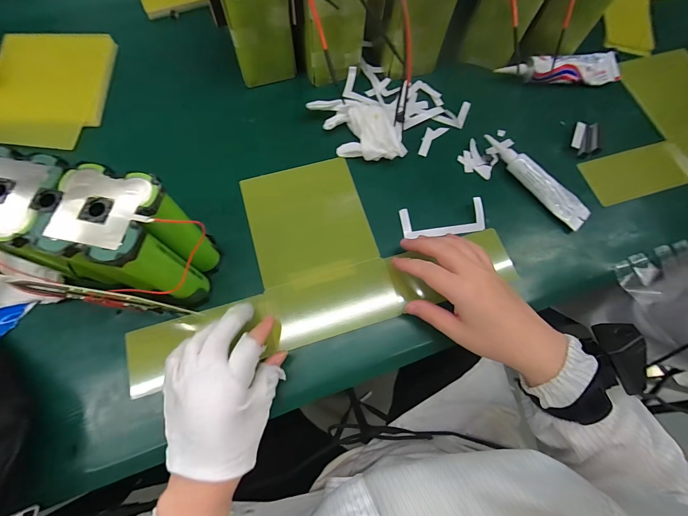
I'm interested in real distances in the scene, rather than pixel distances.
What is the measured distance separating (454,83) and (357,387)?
2.605 feet

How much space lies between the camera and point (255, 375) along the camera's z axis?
26.9 centimetres

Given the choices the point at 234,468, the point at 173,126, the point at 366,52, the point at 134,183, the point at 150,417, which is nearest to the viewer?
the point at 134,183

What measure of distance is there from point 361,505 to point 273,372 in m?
0.128

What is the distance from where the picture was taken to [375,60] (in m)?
0.472

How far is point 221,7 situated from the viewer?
0.331 meters

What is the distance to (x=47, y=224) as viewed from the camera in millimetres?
199

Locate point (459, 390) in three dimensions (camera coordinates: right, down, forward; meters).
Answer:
(0.170, 0.195, 0.461)

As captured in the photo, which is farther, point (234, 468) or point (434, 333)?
point (434, 333)

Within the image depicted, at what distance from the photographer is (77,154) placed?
1.193 ft

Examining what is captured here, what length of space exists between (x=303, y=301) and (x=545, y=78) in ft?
1.435

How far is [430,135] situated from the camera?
0.405m

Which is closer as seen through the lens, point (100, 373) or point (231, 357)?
point (231, 357)

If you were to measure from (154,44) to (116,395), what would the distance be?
0.453 meters

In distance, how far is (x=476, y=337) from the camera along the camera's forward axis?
0.912 ft

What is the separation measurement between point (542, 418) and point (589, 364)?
2.78 inches

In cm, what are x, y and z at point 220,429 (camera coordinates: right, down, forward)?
(-9.4, 13.0, 23.8)

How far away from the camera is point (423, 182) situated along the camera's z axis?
39.0 centimetres

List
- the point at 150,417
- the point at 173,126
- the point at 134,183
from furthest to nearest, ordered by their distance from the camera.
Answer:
the point at 173,126 > the point at 150,417 > the point at 134,183

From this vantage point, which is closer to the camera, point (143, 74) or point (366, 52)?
point (143, 74)

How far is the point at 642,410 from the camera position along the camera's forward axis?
0.293m

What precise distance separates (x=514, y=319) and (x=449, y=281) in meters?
0.062

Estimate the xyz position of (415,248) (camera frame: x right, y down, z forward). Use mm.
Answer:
(74, -10, 322)
